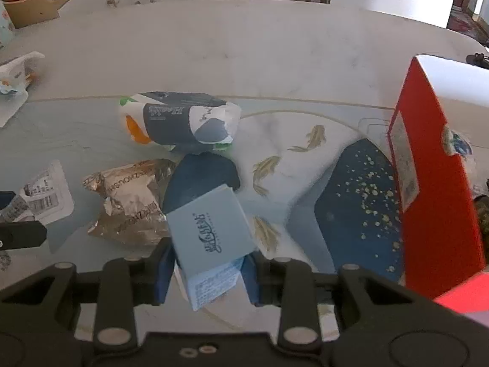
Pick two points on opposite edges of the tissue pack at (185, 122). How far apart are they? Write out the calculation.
Physical size ≈ 10.9 cm
Edges: (124, 120), (237, 125)
Apparent size = sqrt((237 - 124)^2 + (125 - 120)^2) = 113 px
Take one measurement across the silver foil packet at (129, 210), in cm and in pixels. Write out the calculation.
Physical size ≈ 7.4 cm
Edges: (129, 164), (129, 245)
Apparent size = 245 - 164 = 81 px
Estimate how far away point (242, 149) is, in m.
0.330
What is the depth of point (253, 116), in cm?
35.8
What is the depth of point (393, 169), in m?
0.291
